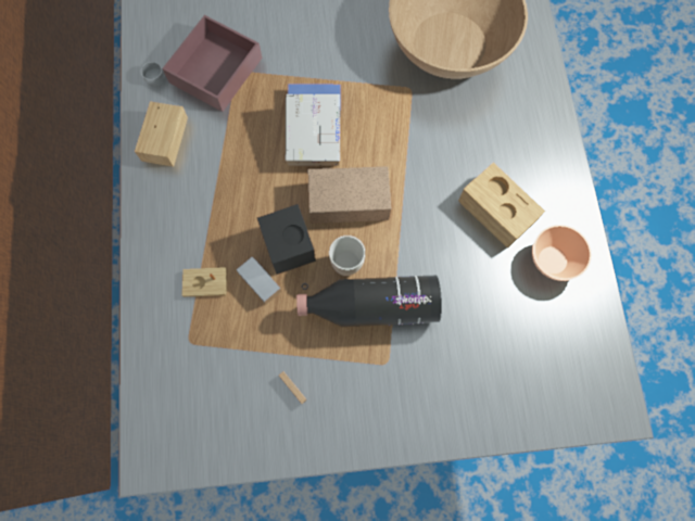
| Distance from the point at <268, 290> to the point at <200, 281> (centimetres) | 11 centimetres |
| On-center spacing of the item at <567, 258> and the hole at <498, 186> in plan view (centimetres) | 14 centimetres |
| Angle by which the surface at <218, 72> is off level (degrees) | 0° |
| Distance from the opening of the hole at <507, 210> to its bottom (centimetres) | 1 centimetre |
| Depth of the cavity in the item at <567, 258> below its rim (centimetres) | 4 centimetres |
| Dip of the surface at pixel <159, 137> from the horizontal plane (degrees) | 0° |
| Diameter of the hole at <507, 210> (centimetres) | 3 centimetres |
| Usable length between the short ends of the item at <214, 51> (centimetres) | 11 centimetres |
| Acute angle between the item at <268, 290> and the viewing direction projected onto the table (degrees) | 44° |
